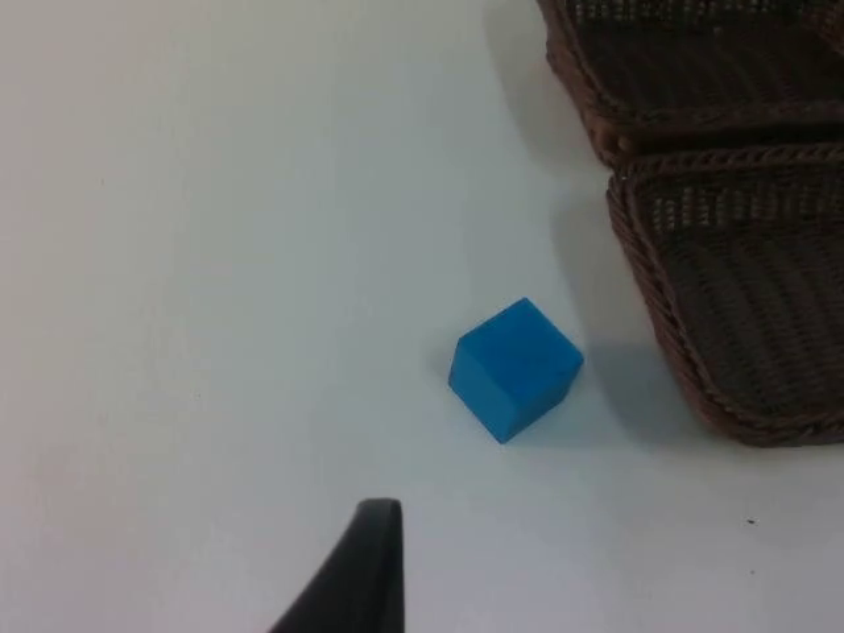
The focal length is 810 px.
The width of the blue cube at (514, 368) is 6.7 centimetres.
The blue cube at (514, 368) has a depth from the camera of 41.6 centimetres.
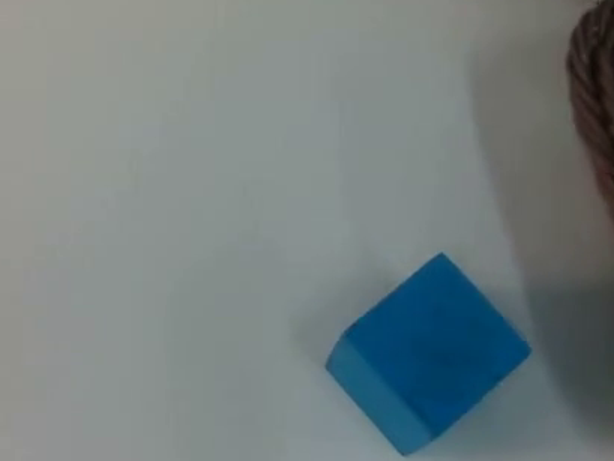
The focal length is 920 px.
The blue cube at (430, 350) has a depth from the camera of 31.6 centimetres.
